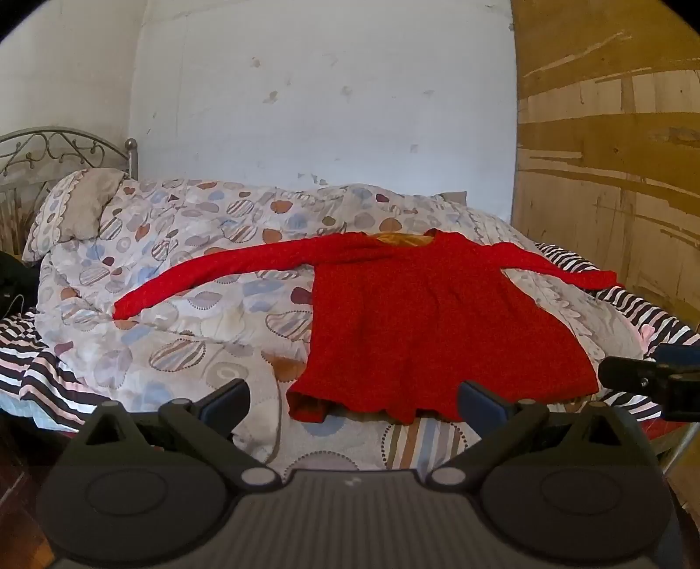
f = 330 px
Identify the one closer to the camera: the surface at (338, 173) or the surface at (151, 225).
the surface at (151, 225)

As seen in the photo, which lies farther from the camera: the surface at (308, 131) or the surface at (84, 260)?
the surface at (308, 131)

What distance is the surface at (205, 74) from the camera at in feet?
approximately 4.4 feet

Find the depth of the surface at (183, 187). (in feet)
approximately 2.8 feet

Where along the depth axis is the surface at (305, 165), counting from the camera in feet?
approximately 5.2 feet

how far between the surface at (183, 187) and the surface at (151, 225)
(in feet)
approximately 0.7 feet

